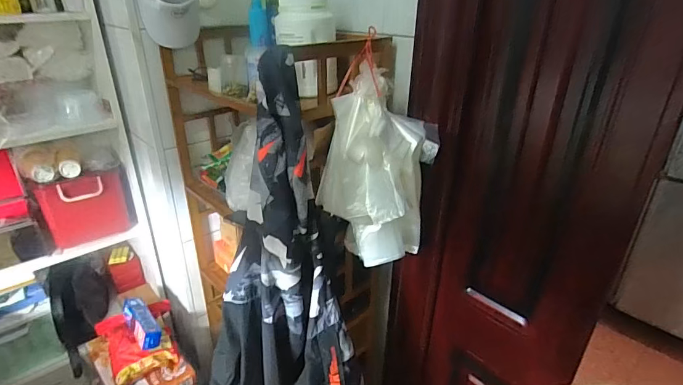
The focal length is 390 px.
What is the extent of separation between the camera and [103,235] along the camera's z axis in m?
1.247

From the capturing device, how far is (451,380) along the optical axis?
103.5 cm

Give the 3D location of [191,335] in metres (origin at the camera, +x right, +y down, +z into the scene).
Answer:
(-0.512, 0.486, 1.329)

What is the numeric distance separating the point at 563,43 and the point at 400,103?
318 millimetres

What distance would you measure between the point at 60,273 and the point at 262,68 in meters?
1.133

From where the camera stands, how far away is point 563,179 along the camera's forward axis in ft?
2.305

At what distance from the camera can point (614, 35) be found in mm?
594

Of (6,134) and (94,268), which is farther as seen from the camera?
(94,268)

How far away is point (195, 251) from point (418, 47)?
34.52 inches

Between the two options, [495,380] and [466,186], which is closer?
[466,186]

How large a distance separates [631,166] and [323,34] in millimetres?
595

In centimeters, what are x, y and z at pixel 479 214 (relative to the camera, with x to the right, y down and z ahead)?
(29.3, 4.6, 84.4)

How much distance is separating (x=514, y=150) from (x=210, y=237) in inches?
36.06

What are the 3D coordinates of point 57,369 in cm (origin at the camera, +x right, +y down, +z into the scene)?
(-91.6, 56.9, 124.6)

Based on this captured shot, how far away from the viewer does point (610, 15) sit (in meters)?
0.591

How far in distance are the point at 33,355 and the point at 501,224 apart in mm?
1391

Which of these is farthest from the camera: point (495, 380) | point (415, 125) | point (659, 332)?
point (659, 332)

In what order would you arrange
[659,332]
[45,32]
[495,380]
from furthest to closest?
[659,332] > [45,32] > [495,380]

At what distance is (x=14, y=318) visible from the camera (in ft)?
3.657

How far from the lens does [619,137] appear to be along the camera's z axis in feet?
2.035

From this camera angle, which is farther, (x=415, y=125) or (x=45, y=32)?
(x=45, y=32)

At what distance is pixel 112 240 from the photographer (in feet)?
4.208

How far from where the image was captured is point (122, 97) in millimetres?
1130
